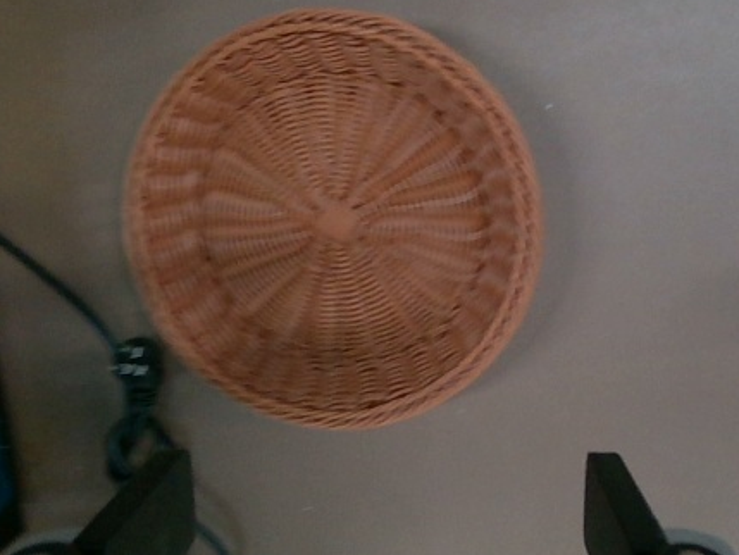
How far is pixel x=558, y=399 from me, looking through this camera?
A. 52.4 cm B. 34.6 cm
A
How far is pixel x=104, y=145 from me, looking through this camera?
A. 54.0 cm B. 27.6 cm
A
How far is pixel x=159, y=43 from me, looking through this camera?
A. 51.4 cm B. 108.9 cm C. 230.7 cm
A
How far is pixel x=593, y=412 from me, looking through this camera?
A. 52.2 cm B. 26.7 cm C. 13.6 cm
A
